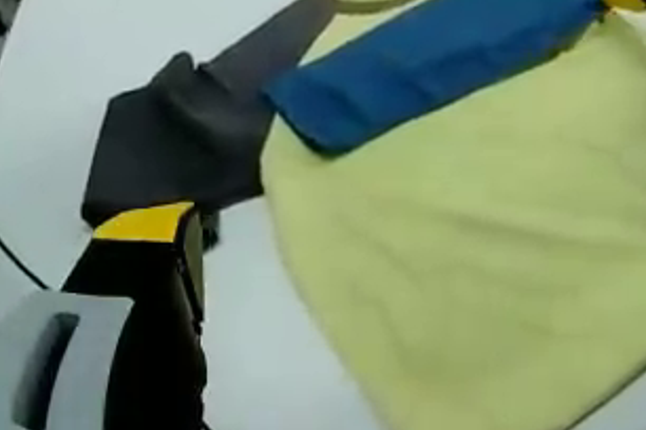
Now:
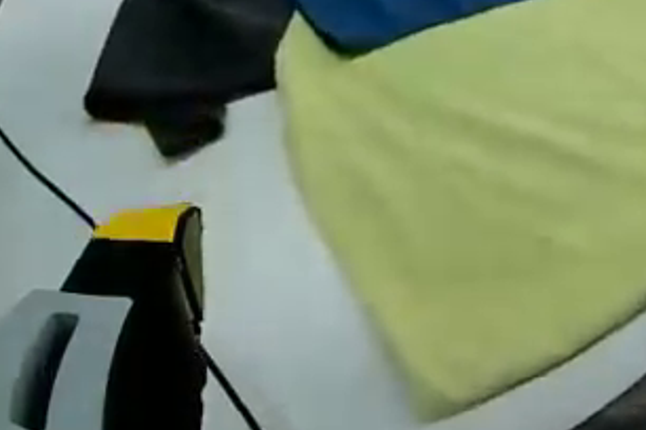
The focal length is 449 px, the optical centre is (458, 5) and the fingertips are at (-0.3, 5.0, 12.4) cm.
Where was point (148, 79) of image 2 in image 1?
[140, 189]
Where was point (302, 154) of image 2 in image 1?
[295, 259]
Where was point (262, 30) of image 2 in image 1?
[246, 136]
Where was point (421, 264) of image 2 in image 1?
[419, 356]
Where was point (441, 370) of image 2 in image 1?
out of view
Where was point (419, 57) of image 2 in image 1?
[400, 153]
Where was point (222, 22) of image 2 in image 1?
[206, 129]
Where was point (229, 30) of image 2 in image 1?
[213, 137]
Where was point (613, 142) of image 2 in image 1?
[597, 216]
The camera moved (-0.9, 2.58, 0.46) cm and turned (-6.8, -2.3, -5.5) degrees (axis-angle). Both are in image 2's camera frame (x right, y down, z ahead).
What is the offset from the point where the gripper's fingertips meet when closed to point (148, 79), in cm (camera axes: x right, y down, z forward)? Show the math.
Same point in image 1: (140, 189)
Lens distortion: too large to triangulate
Estimated depth ≈ 23.4 cm
Right of the camera ≈ -19.8 cm
Down from the camera ≈ 4.7 cm
From the fingertips = (right, down, depth) - fingertips = (-19.8, 4.7, 23.4) - (-0.3, 5.0, 12.4) = (-19.5, -0.3, 11.0) cm
Between the fingers? no
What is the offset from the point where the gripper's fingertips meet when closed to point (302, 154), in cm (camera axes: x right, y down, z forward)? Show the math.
Same point in image 1: (295, 259)
Lens distortion: too large to triangulate
Estimated depth ≈ 22.6 cm
Right of the camera ≈ -8.5 cm
Down from the camera ≈ 8.2 cm
From the fingertips = (right, down, depth) - fingertips = (-8.5, 8.2, 22.6) - (-0.3, 5.0, 12.4) = (-8.2, 3.2, 10.2) cm
Between the fingers? no
